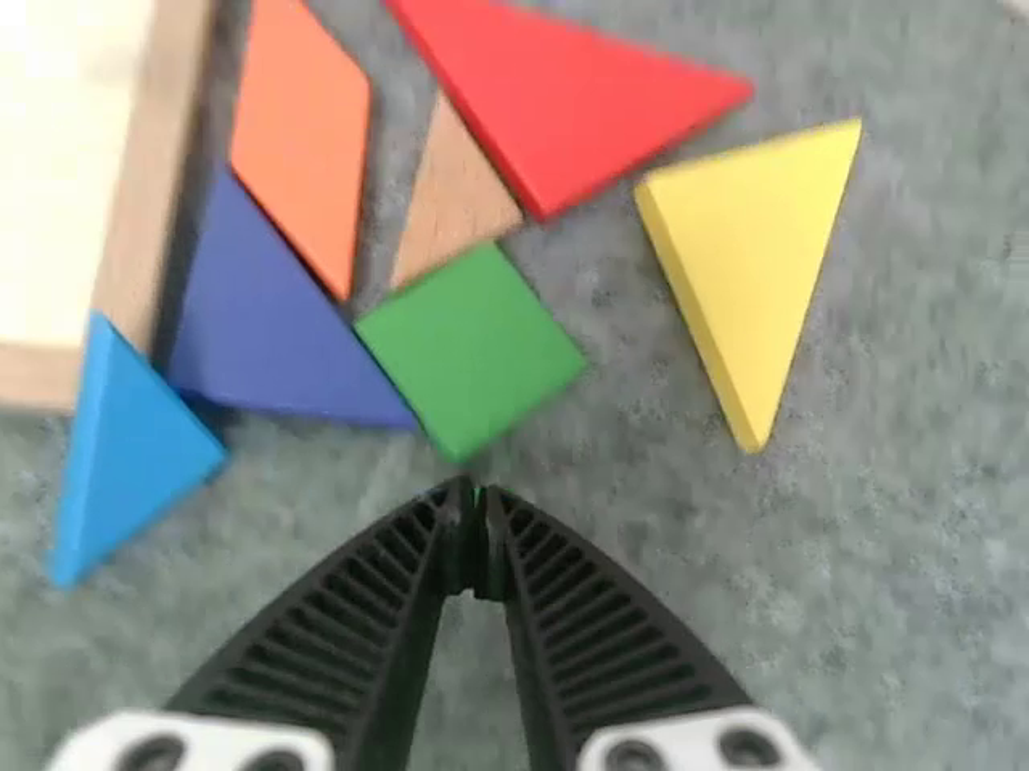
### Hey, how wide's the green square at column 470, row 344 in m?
0.035 m.

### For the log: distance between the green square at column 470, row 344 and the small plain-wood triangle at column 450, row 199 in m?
0.032 m.

